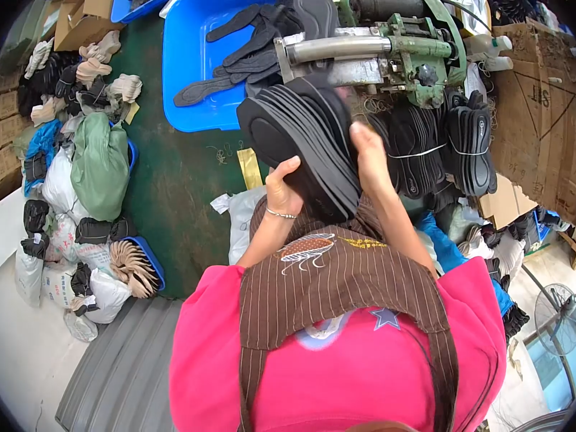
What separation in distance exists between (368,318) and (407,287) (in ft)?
0.185

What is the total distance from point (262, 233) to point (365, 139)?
223mm

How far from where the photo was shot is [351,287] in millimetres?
203

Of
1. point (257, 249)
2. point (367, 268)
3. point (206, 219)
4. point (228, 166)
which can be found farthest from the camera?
point (206, 219)

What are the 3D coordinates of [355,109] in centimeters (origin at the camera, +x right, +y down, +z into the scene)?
(18.4, -29.1, 53.4)

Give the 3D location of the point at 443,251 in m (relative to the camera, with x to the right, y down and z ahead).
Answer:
(0.888, 0.197, 1.019)

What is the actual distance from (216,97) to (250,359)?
33.46 inches

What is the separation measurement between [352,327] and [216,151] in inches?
52.20

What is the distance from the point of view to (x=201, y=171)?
1.387 meters

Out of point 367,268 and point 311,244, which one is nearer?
point 367,268

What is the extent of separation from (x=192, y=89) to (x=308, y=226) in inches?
26.39

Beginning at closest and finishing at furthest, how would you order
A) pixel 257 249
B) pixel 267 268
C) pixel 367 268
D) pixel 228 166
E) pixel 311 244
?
pixel 367 268
pixel 267 268
pixel 311 244
pixel 257 249
pixel 228 166

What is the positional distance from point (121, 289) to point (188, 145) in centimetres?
144.5

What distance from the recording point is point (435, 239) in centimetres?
109.7

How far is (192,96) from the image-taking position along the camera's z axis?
666 millimetres

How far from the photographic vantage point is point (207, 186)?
4.647 feet

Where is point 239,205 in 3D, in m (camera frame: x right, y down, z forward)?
(-0.287, -0.065, 1.295)

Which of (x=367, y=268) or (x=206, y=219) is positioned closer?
(x=367, y=268)

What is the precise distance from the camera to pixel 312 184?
0.313m

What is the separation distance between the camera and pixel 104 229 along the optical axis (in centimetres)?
137.0

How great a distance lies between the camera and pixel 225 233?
5.176 ft

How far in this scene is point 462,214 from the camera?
1.129 metres

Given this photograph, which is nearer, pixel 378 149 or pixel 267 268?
pixel 267 268
